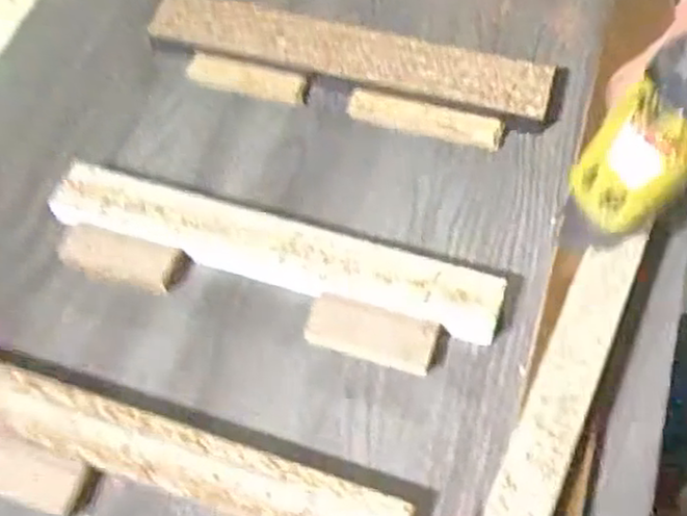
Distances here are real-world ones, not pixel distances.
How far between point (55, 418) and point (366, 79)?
0.317 m

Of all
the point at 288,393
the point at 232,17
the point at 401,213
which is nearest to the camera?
the point at 288,393

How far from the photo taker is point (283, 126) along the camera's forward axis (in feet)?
1.832

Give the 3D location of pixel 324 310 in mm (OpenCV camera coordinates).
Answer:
(-12, 34, 474)

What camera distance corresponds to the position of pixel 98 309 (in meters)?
0.486

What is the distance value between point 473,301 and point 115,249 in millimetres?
242

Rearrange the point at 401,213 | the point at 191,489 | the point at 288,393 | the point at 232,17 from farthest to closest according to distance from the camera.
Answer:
the point at 232,17 > the point at 401,213 > the point at 288,393 > the point at 191,489

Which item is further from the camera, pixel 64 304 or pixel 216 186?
pixel 216 186

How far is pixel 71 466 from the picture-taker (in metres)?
0.437

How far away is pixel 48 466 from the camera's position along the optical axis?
43.5 cm

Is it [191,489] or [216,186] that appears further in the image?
[216,186]

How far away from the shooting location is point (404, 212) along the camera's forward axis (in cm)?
52.1

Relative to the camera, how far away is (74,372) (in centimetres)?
46.8

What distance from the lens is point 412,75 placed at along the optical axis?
548 mm

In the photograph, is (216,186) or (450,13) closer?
(216,186)

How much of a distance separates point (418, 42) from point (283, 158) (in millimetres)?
135

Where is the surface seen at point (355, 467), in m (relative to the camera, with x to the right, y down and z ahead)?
(0.007, 0.125, 0.441)

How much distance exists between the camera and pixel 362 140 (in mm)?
546

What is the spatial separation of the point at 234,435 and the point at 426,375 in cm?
12.4

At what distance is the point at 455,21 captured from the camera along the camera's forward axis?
0.590 metres

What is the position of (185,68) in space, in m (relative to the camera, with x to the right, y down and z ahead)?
(-0.122, -0.147, 0.571)

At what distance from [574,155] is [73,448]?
0.385 m

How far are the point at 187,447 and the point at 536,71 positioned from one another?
0.355 meters
